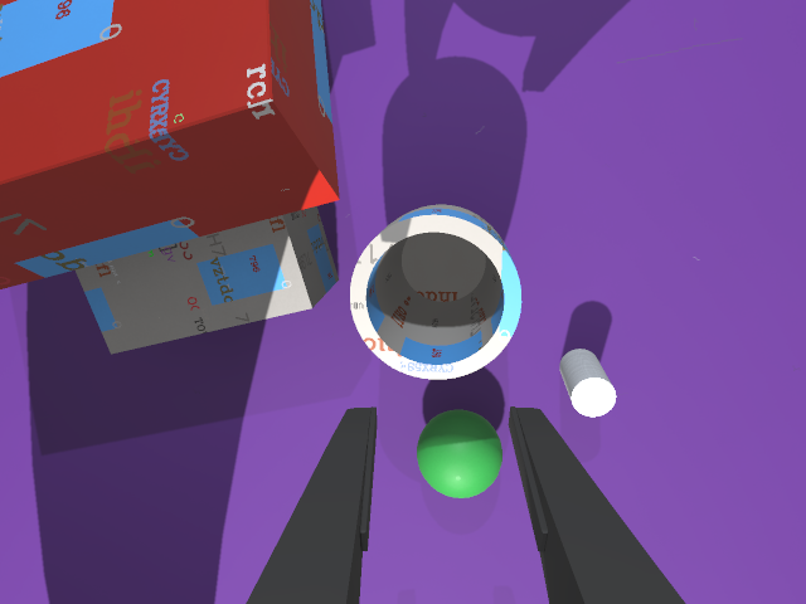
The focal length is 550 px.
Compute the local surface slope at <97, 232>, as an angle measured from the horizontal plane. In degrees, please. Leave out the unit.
51
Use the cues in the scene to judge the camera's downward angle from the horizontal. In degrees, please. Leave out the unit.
72
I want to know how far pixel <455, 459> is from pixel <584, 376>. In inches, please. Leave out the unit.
2.2
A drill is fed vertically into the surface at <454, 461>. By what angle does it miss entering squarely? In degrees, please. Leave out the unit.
22
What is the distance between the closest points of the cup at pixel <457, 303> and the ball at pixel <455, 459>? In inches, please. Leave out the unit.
1.4
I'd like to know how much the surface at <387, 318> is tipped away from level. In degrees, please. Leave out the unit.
89
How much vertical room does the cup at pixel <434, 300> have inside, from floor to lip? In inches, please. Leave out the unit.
2.0
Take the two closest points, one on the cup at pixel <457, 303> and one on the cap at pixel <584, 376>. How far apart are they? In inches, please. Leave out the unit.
1.5
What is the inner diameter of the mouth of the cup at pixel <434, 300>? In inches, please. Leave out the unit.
1.5
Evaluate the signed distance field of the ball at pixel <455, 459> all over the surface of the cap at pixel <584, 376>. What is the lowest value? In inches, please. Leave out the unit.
1.2
